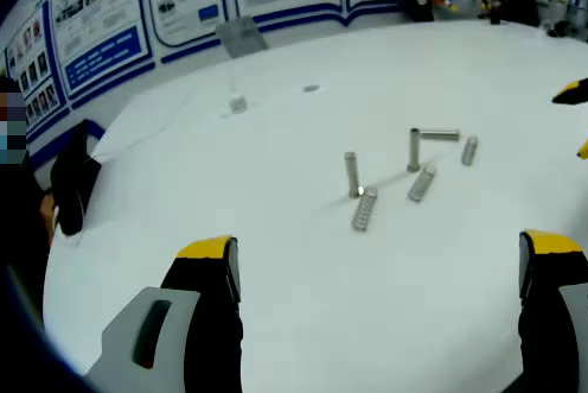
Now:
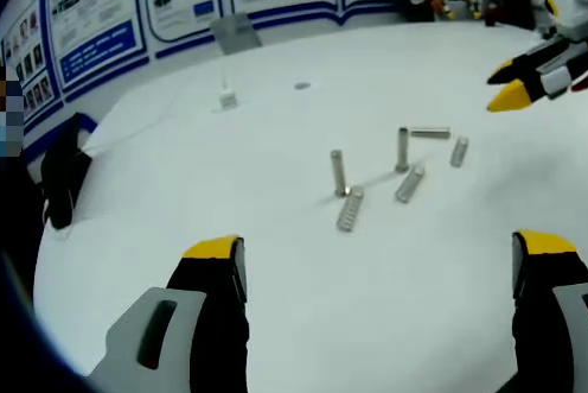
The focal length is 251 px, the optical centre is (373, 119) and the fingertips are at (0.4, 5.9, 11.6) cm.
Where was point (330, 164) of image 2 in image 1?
[344, 165]
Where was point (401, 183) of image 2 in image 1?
[413, 183]
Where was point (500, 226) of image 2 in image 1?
[509, 223]
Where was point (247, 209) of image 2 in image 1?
[256, 212]
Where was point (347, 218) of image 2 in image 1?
[361, 218]
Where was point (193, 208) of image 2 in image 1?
[203, 211]
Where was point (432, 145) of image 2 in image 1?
[442, 146]
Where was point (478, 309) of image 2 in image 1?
[487, 307]
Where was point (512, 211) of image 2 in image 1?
[520, 208]
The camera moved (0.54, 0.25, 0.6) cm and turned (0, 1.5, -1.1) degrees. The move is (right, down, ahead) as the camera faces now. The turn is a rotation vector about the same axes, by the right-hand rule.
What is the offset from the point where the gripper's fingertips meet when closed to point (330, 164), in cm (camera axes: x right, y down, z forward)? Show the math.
Same point in image 1: (344, 165)
Lens distortion: small
Corrected for the turn = (344, 165) rotated by (0, -1.5, 1.1) degrees = (336, 165)
Parallax in x = 336 - 330 = 6 px, too small to triangulate
Depth ≈ 32.4 cm
Right of the camera ≈ -5.7 cm
Down from the camera ≈ 5.9 cm
From the fingertips = (right, down, depth) - fingertips = (-5.7, 5.9, 32.4) - (0.4, 5.9, 11.6) = (-6.1, 0.0, 20.8) cm
Between the fingers? no
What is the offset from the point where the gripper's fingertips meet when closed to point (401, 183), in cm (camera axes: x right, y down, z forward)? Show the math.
Same point in image 1: (413, 183)
Lens distortion: small
Corrected for the turn = (413, 183) rotated by (0, -1.5, 1.1) degrees = (405, 183)
Parallax in x = 405 - 401 = 4 px, too small to triangulate
Depth ≈ 29.2 cm
Right of the camera ≈ 3.3 cm
Down from the camera ≈ 7.6 cm
From the fingertips = (right, down, depth) - fingertips = (3.3, 7.6, 29.2) - (0.4, 5.9, 11.6) = (2.9, 1.7, 17.6) cm
Between the fingers? no
